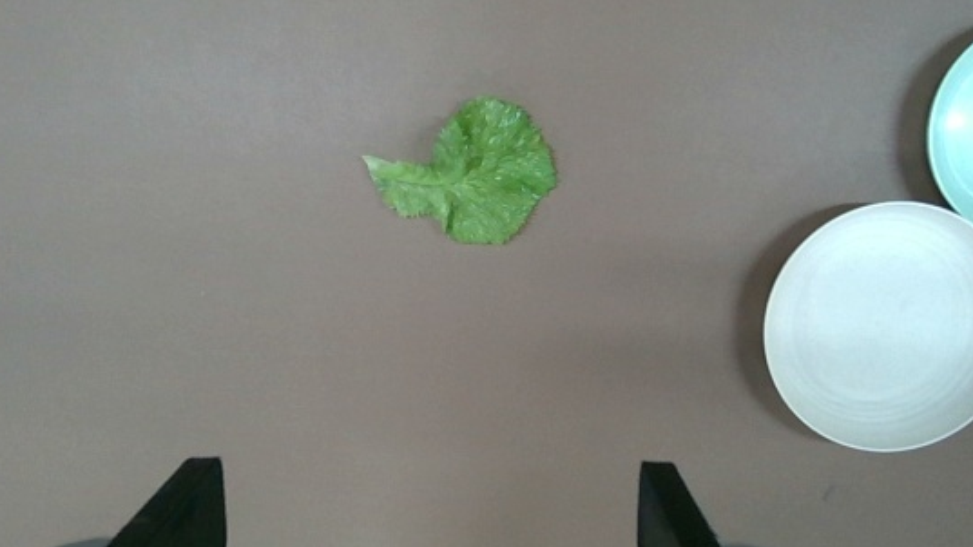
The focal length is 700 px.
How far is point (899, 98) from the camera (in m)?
0.619
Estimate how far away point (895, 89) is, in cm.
61.9
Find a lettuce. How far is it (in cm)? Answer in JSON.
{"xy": [470, 176], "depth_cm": 63.2}
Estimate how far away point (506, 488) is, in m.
0.668
